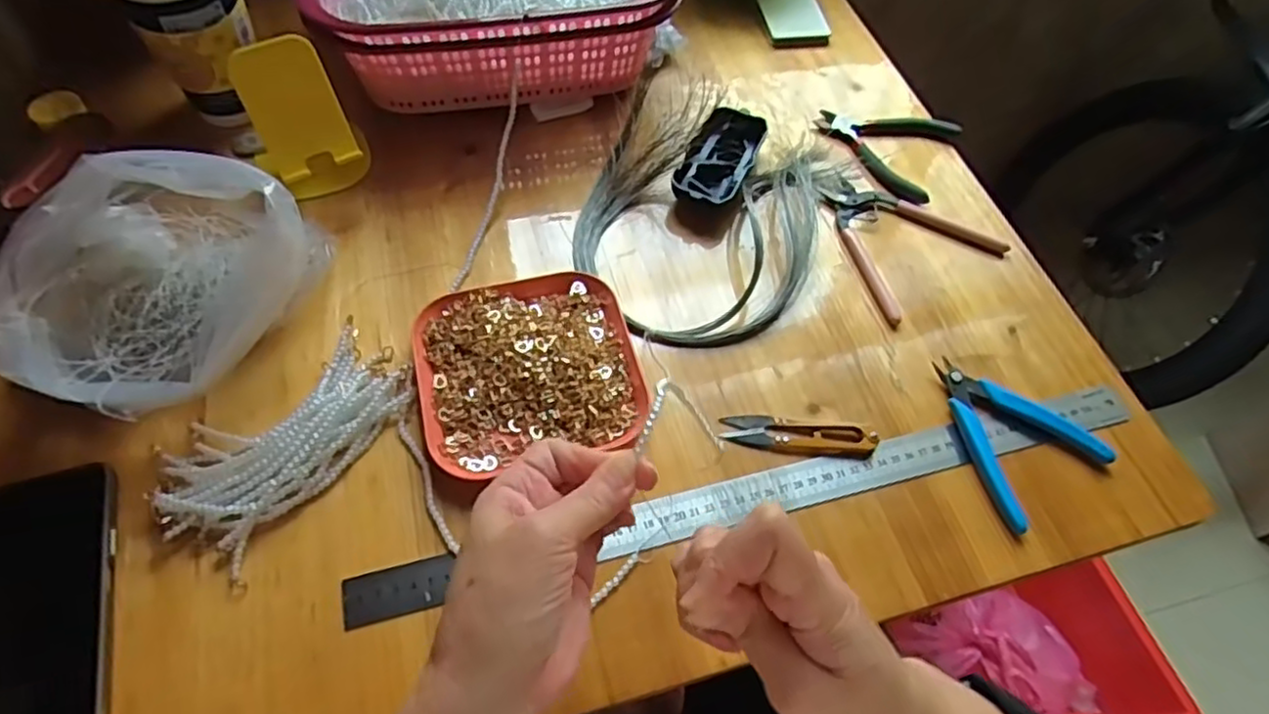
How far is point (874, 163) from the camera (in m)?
0.615
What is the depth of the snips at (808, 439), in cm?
46.2
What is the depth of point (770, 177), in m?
0.524
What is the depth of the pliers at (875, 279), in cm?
56.2
